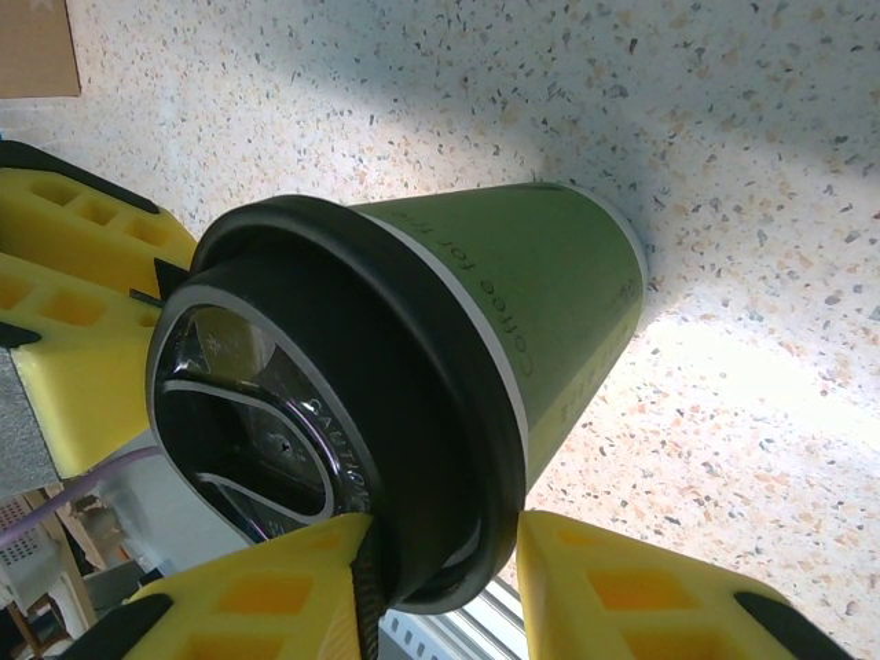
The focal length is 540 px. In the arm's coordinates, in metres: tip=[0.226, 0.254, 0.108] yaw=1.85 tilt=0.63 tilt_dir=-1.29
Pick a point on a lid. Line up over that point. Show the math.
Lid: pixel (345, 414)
Going straight down, the gripper lands at: (450, 535)
Error right in the picture ~ -0.010 m
Error up in the picture ~ 0.028 m
Picture right, in the arm's axes = (cos(yaw), sin(yaw)) = (cos(1.85), sin(1.85)) = (-0.276, 0.961)
Picture up, in the arm's axes = (-sin(yaw), cos(yaw)) = (-0.961, -0.276)
Move = error right * picture right + error up * picture up = -0.010 * (-0.276, 0.961) + 0.028 * (-0.961, -0.276) = (-0.024, -0.017) m
Target = tip + move = (0.226, 0.254) + (-0.024, -0.017) = (0.202, 0.237) m
Length of the move = sqrt((-0.024)**2 + (-0.017)**2) = 0.029 m
Lined up to begin with (within 0.02 m)? 0.029 >= 0.02, so no
